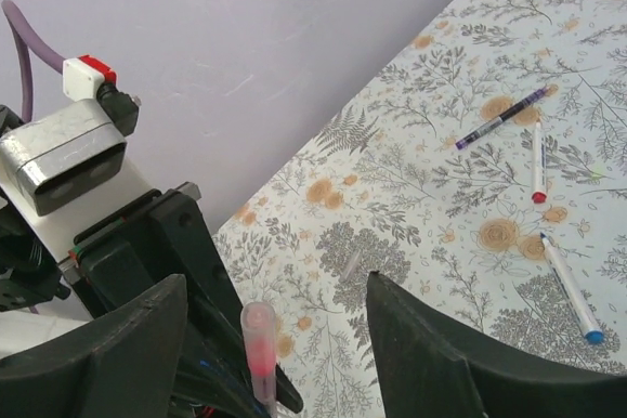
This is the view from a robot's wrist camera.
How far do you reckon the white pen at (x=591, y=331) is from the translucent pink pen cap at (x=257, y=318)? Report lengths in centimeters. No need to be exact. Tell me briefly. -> I get 32 cm.
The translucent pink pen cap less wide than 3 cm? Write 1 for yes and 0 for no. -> 1
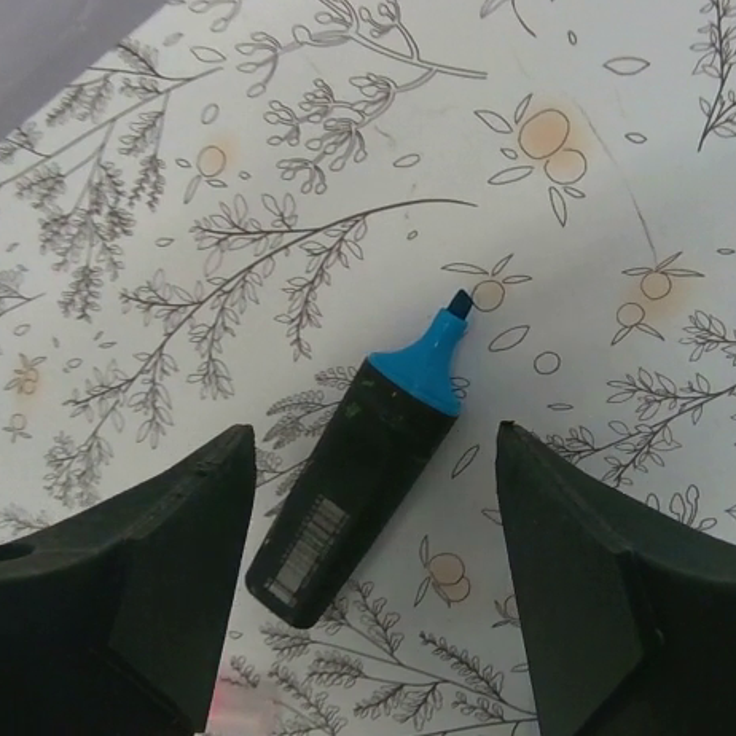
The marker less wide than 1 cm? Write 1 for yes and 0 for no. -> 0
